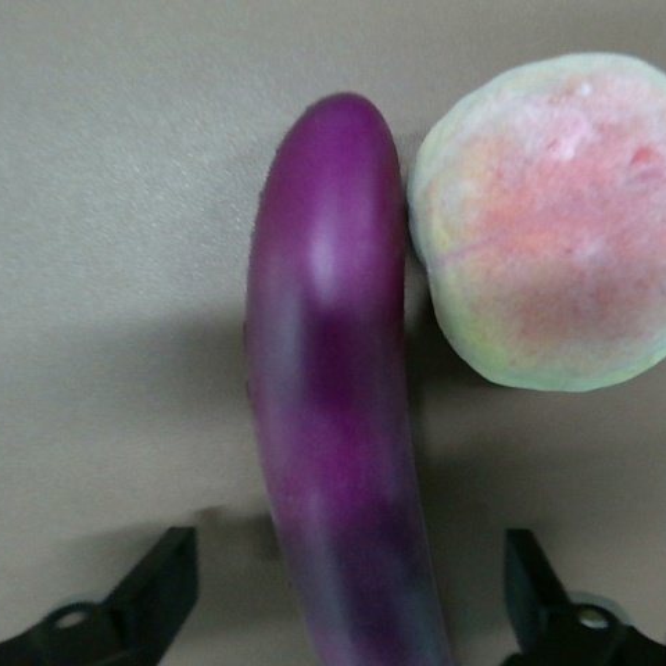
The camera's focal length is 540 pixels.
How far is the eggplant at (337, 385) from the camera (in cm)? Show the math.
Real size ≈ 3.9 cm
Opposite edges: (250, 395), (405, 378)
Size in the image = √((405 − 250)² + (395 − 378)²) = 156 px
Distance from the camera = focal length × real size ÷ size in the image = 540 × 3.9 ÷ 156 = 13.5 cm
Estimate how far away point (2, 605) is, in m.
0.148
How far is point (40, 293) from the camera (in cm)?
14.0
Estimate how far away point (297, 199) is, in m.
0.119
